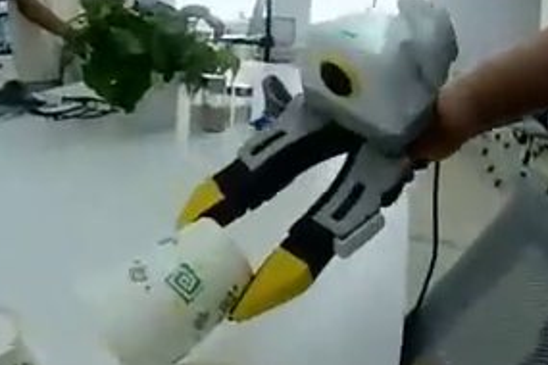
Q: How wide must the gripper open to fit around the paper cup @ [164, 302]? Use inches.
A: around 2.1 in
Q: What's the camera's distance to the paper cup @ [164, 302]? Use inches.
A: around 7.5 in
